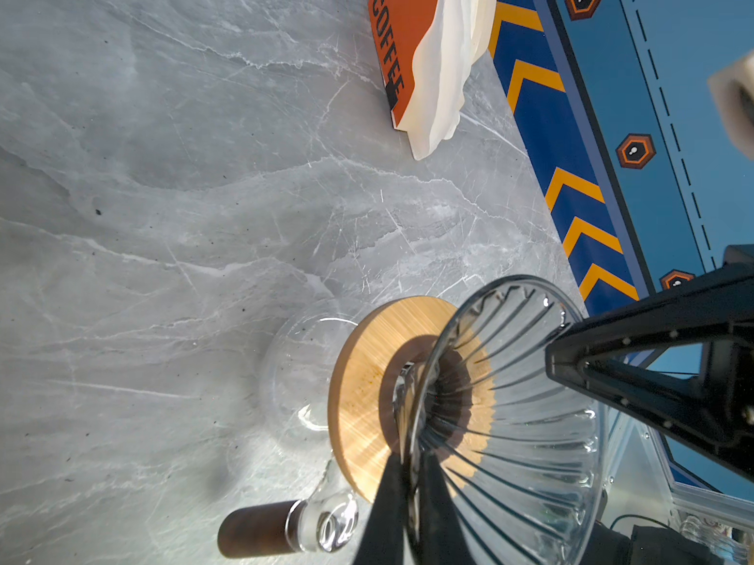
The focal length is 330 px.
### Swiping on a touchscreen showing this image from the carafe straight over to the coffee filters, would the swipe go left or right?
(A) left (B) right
(B)

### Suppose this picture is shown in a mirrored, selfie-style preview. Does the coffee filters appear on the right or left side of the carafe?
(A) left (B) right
(A)

